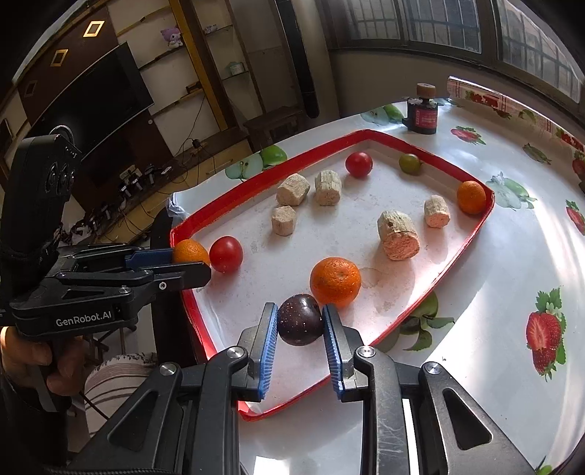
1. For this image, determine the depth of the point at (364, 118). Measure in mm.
Looks like 342 millimetres.
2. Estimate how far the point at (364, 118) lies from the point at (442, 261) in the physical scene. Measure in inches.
Around 11.9 inches, point to point.
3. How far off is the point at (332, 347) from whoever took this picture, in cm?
Roughly 8.8 centimetres.
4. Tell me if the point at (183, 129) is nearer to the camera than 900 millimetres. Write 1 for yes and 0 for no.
0
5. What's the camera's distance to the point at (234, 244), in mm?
193 millimetres, roughly.
